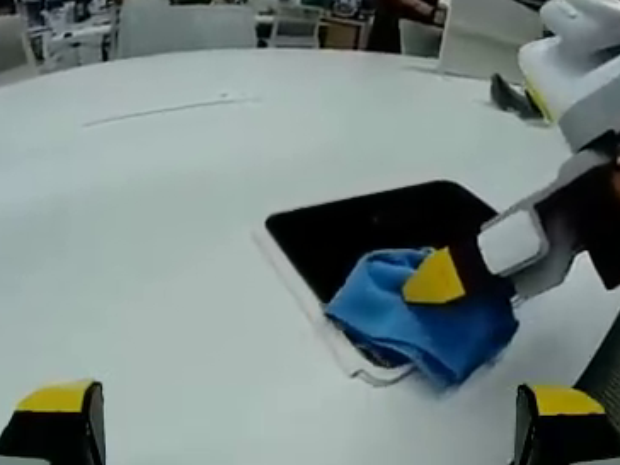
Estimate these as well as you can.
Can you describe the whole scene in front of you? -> A large white table fills most of the view, with a flat black rectangular object with a pale edge on it and a blue cloth over one corner. A robot arm reaches in from the right with its yellow-tipped gripper at the cloth, and yellow-and-black gripper fingers show at the bottom corners. Chairs and other furniture can be seen in the background.
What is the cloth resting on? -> The cloth is lying partly on a flat, dark-topped rectangular object.
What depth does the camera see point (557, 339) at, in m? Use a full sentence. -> The image puts point (557, 339) at a depth of 0.220 meters.
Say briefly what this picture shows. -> A robot arm with a yellow-tipped gripper is pressing a blue cloth onto a flat black rectangular object on a white table.
